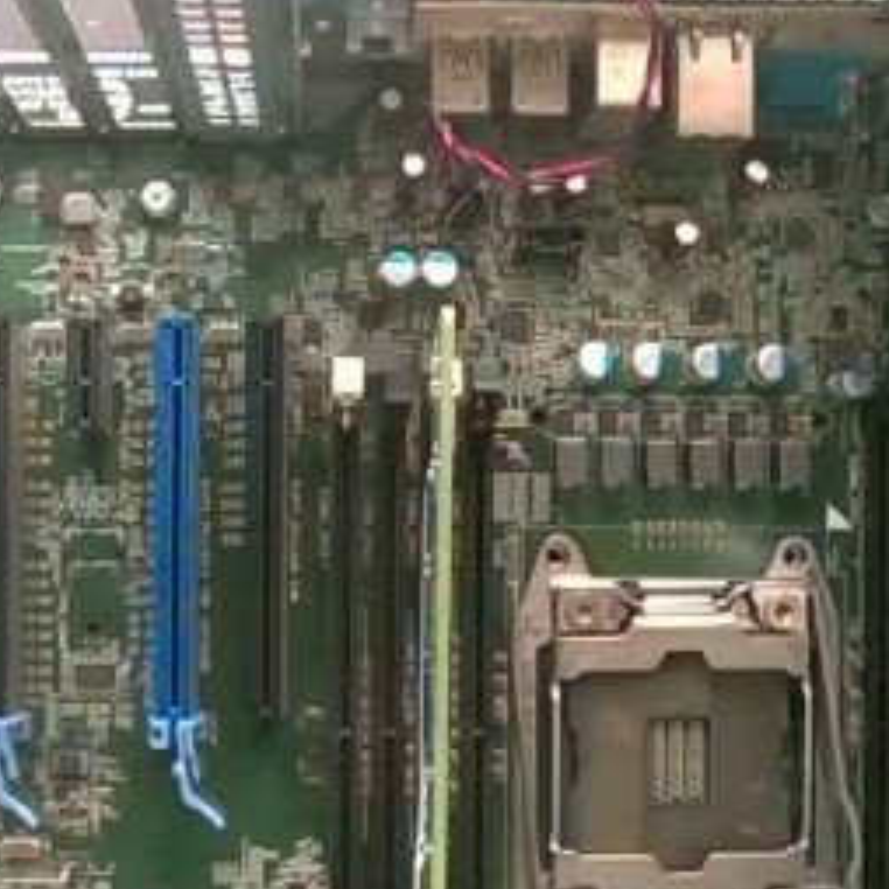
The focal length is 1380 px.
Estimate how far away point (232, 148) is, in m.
0.321
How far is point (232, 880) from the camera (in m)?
0.318
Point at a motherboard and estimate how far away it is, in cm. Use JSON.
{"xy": [292, 586], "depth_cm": 31.8}
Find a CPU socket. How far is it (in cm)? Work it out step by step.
Position in the image: (666, 691)
Opposite edges: (516, 757), (817, 757)
Span in pixels = 817 − 516 = 301 px
Actual span ≈ 7.1 cm
Depth = focal length × actual span / span in pixels = 1380 × 7.1 / 301 = 32.6 cm
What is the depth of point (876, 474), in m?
0.323
